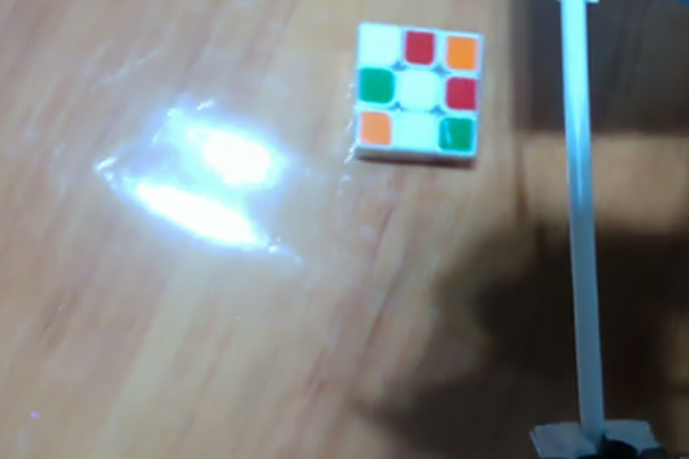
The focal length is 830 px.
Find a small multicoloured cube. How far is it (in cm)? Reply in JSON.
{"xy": [419, 63], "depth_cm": 37.1}
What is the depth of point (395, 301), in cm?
43.2
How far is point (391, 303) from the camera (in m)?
0.431
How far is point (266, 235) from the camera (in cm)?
42.0
